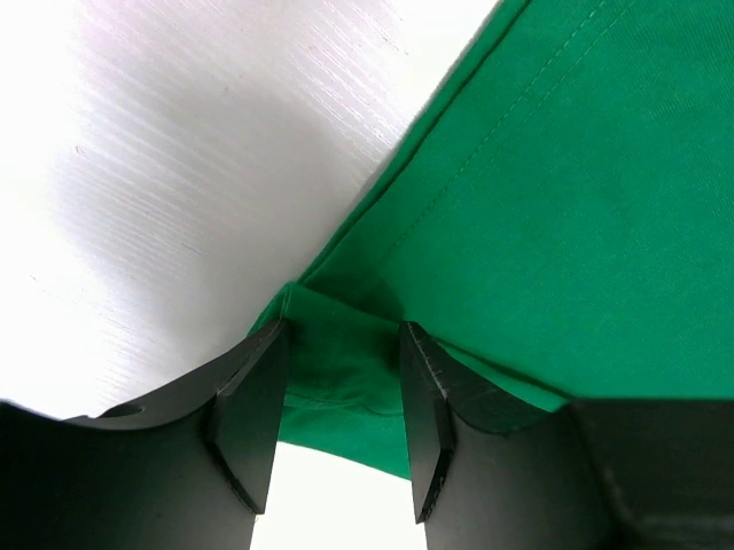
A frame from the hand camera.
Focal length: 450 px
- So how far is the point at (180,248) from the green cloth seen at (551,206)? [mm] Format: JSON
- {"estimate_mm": 111}
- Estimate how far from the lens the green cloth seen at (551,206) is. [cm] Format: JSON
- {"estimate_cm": 13.2}
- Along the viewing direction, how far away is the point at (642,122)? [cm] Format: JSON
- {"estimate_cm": 11.9}
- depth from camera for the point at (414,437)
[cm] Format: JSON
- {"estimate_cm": 11.9}
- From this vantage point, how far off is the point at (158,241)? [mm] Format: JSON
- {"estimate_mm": 134}
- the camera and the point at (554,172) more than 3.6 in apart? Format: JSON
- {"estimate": true}
